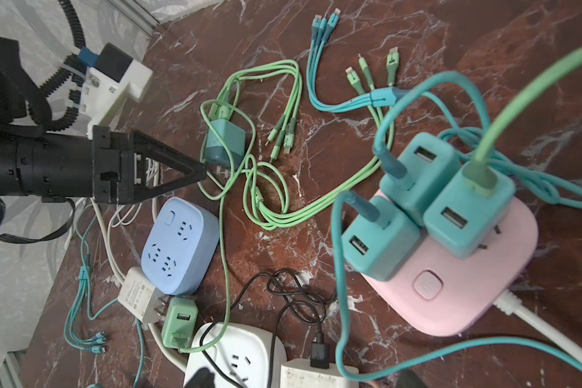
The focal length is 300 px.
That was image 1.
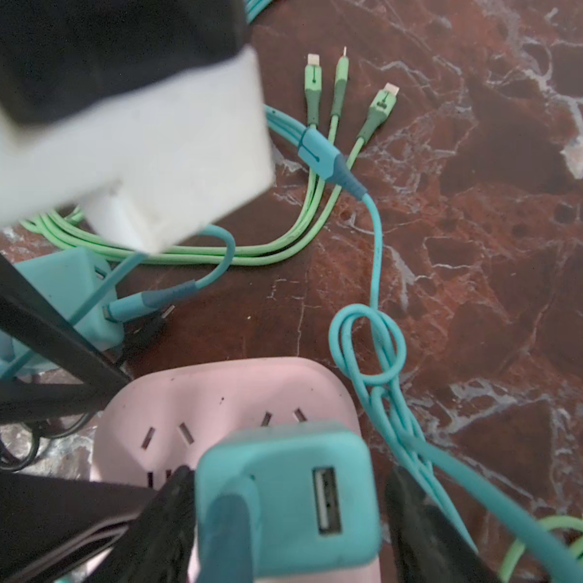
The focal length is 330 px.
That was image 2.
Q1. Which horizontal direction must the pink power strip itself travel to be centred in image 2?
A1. right

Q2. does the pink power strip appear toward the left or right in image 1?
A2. right

